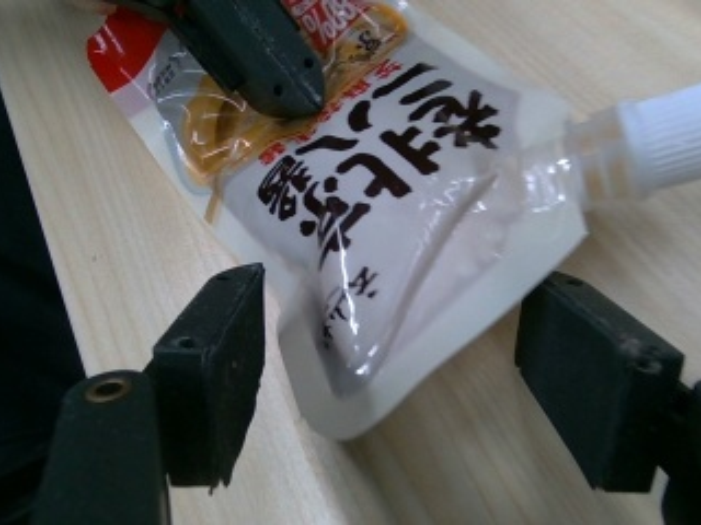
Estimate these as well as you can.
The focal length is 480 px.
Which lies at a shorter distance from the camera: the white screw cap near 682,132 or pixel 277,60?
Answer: The white screw cap near 682,132.
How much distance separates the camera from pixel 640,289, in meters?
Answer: 0.106 meters.
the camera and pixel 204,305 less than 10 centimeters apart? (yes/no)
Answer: Yes.
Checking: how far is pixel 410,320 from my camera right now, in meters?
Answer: 0.093 meters.
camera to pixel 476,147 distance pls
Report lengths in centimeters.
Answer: 10.3 centimeters.
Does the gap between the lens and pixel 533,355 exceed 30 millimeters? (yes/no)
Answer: Yes.
